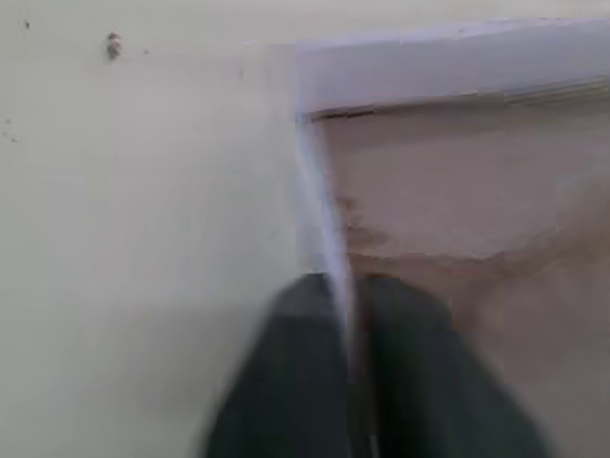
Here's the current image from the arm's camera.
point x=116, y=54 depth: 0.138 metres
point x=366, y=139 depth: 0.117 metres
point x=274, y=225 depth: 0.115 metres
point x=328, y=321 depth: 0.080 metres
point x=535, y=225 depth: 0.113 metres
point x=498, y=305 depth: 0.105 metres
